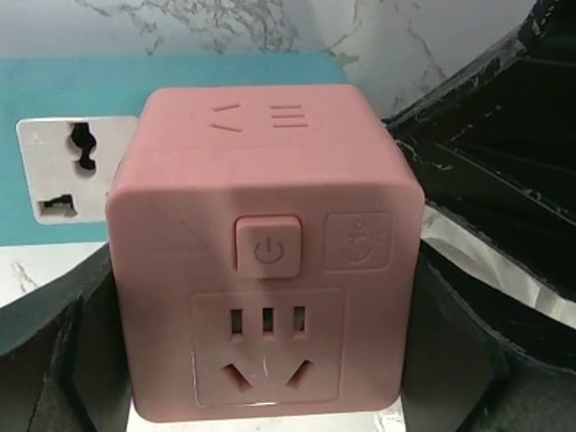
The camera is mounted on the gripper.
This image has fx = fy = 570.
Question: Can you tell if the spot at column 442, row 76 is closer to the camera than the pink cube plug at pixel column 264, row 240? Write 1 for yes and 0 for no.
Answer: 0

Question: What's the camera depth reading for the spot at column 91, row 12?
Answer: 0.195 meters.

Question: Check which of the spot at column 110, row 371 and the spot at column 484, row 348 is farther from the camera.
Answer: The spot at column 110, row 371.

Question: What's the depth of the spot at column 18, row 107 in this frame?
Answer: 0.147 meters.

Question: Compare the spot at column 435, row 369 with the spot at column 492, row 121: which one is closer to the camera?
Answer: The spot at column 435, row 369.

Question: Can you estimate how far the pink cube plug at pixel column 264, row 240 is from the spot at column 442, row 76?
Answer: 0.113 meters.

